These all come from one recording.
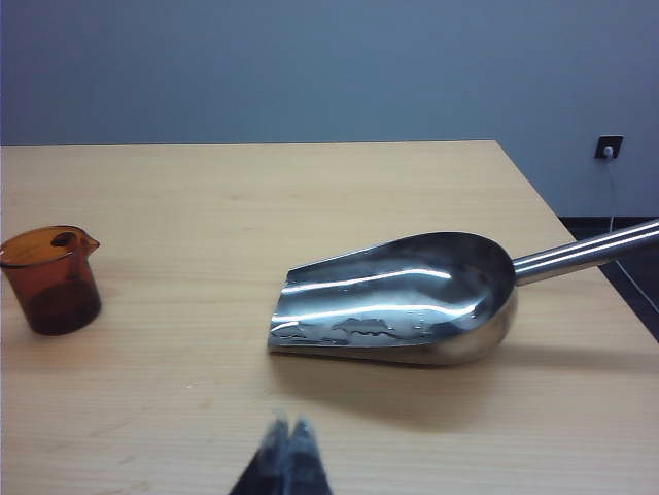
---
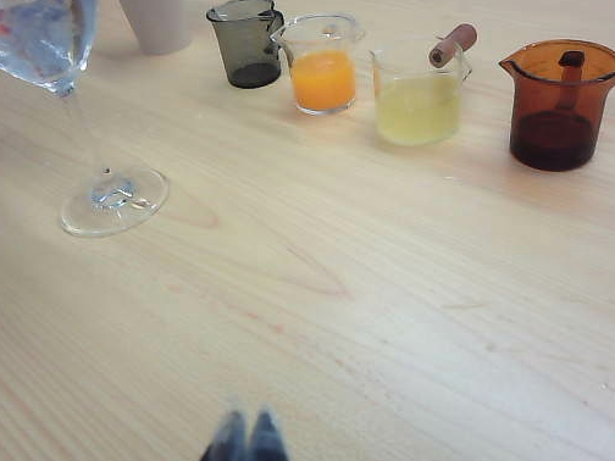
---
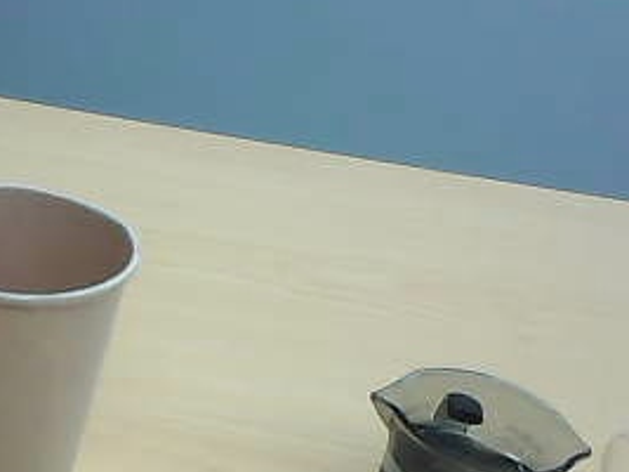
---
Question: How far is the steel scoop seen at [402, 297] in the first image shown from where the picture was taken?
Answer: Roughly 34 cm.

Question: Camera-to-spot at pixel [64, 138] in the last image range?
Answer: Roughly 65 cm.

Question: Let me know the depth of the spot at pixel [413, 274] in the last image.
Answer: Roughly 58 cm.

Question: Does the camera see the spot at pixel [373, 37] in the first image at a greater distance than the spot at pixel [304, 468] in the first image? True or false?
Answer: True.

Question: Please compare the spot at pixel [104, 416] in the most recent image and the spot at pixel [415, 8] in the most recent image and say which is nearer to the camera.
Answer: The spot at pixel [104, 416] in the most recent image.

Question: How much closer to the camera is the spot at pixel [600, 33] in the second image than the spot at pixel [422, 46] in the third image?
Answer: 25 cm.

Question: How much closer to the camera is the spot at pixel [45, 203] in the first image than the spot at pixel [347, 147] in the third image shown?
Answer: 21 cm.

